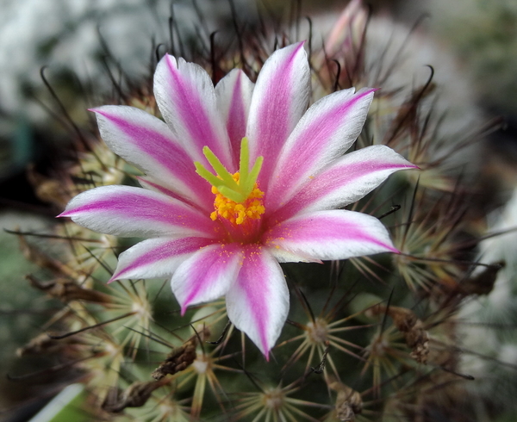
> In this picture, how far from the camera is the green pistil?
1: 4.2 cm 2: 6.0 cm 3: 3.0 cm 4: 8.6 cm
4
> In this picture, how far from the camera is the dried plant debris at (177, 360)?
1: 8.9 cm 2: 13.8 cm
1
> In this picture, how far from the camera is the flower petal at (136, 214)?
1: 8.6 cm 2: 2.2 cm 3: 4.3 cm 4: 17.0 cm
1
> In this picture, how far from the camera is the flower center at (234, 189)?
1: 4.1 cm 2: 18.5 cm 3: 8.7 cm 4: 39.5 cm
3
